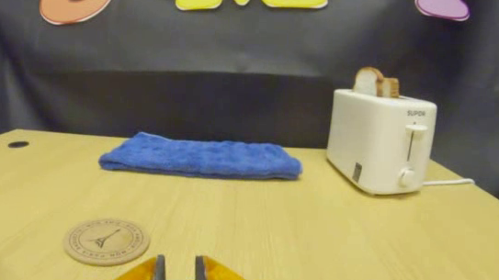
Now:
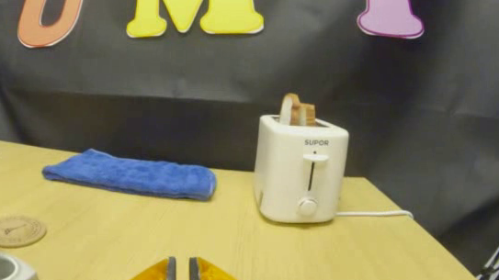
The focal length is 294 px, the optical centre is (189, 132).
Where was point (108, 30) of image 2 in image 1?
[152, 4]
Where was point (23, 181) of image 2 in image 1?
[78, 174]
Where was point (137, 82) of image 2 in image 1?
[193, 57]
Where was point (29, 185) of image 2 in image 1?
[90, 178]
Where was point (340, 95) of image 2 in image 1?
[401, 71]
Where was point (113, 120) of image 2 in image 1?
[165, 100]
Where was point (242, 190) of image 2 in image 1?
[321, 166]
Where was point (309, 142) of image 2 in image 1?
[410, 113]
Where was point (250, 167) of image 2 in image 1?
[321, 143]
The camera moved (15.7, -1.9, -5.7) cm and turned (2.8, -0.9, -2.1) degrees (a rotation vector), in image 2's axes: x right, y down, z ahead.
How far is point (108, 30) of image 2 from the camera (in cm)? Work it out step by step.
In image 1: (152, 4)
Lens distortion: too large to triangulate
Depth by eye ≈ 74.0 cm
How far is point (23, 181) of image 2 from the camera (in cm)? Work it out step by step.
In image 1: (78, 174)
Lens distortion: too large to triangulate
Depth by eye ≈ 53.9 cm
